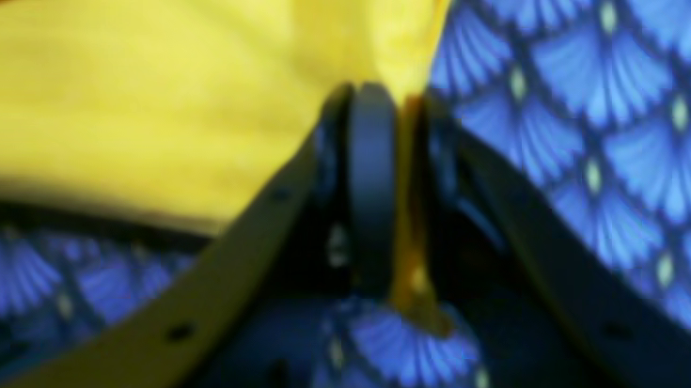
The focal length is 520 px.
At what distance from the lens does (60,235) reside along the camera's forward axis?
154 mm

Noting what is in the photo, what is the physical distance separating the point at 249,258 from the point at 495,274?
3.6 centimetres

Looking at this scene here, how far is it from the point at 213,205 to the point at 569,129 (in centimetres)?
9.1

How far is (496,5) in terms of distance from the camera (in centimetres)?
12.1

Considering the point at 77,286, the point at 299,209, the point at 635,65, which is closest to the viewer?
the point at 299,209

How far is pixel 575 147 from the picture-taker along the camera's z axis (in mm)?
122

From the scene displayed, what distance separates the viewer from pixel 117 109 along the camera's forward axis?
140 millimetres

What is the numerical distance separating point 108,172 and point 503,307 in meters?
0.107

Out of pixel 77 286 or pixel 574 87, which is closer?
pixel 574 87

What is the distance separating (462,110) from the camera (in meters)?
0.127

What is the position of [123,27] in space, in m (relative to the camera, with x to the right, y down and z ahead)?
(-0.056, -0.043, 0.137)

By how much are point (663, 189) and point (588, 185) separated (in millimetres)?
18

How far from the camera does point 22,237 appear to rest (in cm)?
15.7

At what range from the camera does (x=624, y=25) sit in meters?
0.116

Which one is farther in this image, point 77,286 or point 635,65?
point 77,286

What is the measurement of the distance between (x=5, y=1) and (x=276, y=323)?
4.83 inches

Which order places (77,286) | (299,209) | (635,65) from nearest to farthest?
(299,209) → (635,65) → (77,286)

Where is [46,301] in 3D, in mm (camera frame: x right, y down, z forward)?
(-84, 30, 159)

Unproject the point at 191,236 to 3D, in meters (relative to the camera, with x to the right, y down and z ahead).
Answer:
(-0.039, 0.010, 0.138)

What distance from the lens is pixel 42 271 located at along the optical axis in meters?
0.158

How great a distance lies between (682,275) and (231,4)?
0.132 m

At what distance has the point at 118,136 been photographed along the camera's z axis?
139 mm
